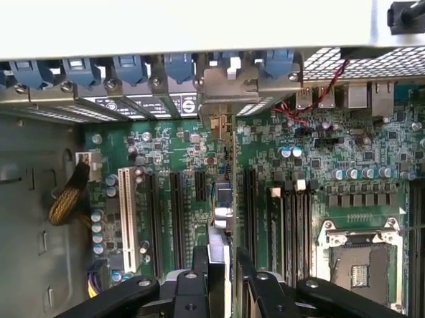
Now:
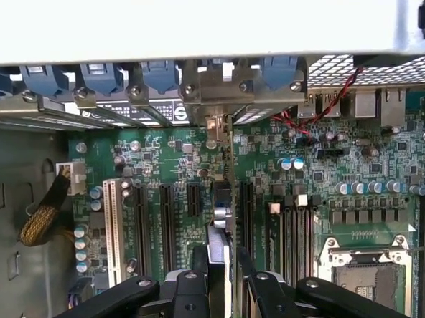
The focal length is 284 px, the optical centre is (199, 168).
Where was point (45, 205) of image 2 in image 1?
[71, 187]
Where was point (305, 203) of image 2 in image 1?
[303, 188]
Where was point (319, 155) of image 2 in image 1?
[316, 143]
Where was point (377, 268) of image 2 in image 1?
[370, 248]
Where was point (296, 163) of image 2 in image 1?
[295, 151]
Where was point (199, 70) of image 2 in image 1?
[210, 64]
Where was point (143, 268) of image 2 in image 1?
[155, 250]
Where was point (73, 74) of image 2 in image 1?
[104, 67]
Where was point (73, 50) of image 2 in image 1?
[119, 45]
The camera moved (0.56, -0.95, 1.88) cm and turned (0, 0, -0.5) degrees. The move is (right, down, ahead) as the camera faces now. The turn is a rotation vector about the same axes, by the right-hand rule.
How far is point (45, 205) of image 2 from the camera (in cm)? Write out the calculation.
Match in image 1: (71, 187)
Lens distortion: small
Without the rotation = (71, 187) rotated by (0, 0, 0.5) degrees = (71, 186)
Shift in x = 71 − 45 = 26 px
Pixels from centre = 71 − 199 = -128 px
Depth = (focal length × move right − pixels from centre × move ahead) ÷ shift = (284 × 0.56 − (-128) × 1.88) ÷ 26 = (159.04 − (-240.64)) ÷ 26 = 399.68 ÷ 26 = 15.4 cm
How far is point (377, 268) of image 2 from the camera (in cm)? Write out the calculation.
Match in image 1: (370, 248)
Lens distortion: small
Without the rotation = (370, 248) rotated by (0, 0, 0.5) degrees = (369, 249)
Shift in y = 249 − 268 = -19 px
Pixels from centre = 249 − 168 = 81 px
Depth = (focal length × move down − pixels from centre × move ahead) ÷ shift = (284 × (-0.95) − 81 × 1.88) ÷ (-19) = (-269.8 − 152.28) ÷ (-19) = -422.08 ÷ (-19) = 22.2 cm
